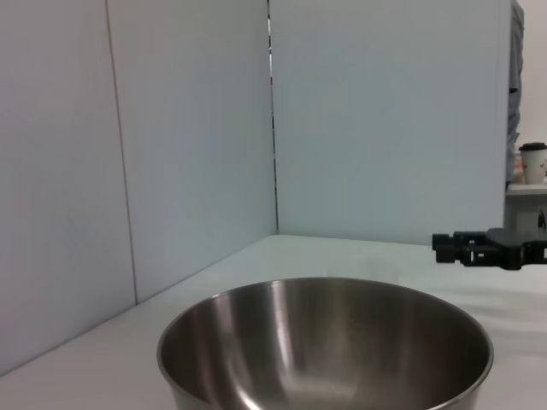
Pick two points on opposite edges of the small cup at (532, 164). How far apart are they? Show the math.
Physical span ≈ 12.9 cm
Opposite edges: (532, 143), (532, 184)
Apparent span = 184 - 143 = 41 px
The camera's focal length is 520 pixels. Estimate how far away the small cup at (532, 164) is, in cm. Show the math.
Distance = focal length · physical span / apparent span = 520 · 12.9 / 41 = 163.6 cm
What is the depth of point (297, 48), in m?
0.92
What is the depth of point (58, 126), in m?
0.54
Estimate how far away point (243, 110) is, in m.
0.87
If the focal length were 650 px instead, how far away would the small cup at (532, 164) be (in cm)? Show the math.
Distance = focal length · physical span / apparent span = 650 · 12.9 / 41 = 204.5 cm
